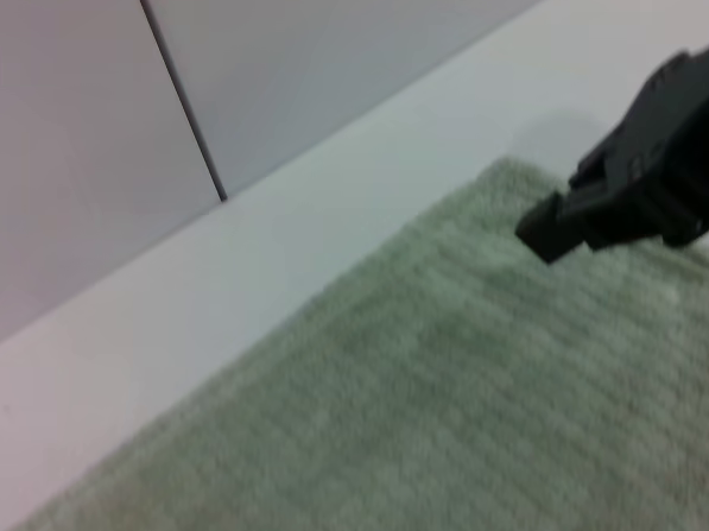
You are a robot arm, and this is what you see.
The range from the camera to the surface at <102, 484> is 29.2 centimetres.
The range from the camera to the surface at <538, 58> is 45.8 centimetres.
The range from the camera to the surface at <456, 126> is 42.4 centimetres.
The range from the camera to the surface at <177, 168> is 38.2 centimetres.
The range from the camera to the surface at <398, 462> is 27.8 centimetres.
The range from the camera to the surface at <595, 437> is 27.5 centimetres.
